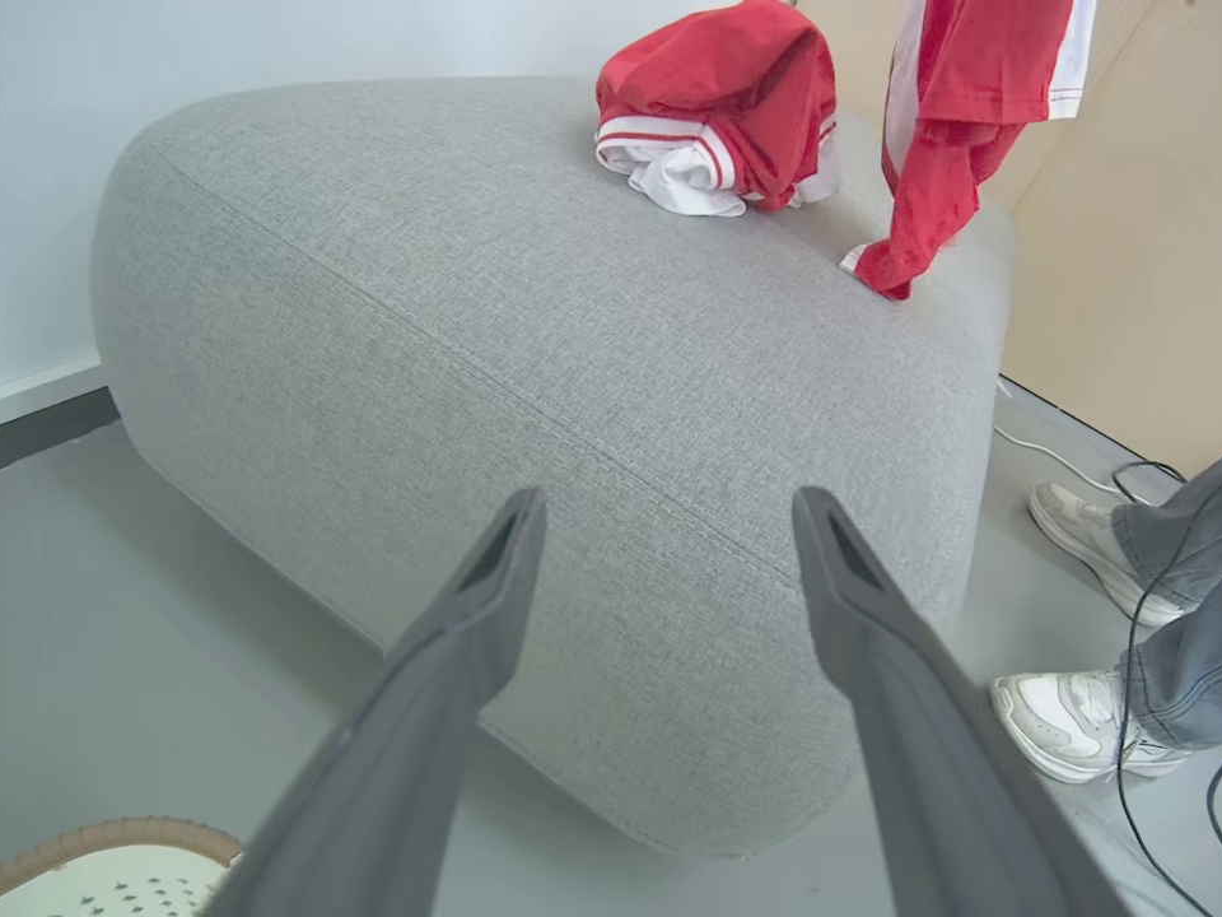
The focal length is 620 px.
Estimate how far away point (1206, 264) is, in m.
1.15
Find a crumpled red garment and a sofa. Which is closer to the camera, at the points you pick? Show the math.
Crumpled red garment: at (721, 113), depth: about 38.3 cm
Sofa: at (490, 320), depth: about 29.9 cm
Comparison: 29.9 < 38.3
Answer: sofa
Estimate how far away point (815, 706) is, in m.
0.28
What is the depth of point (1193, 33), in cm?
98.8
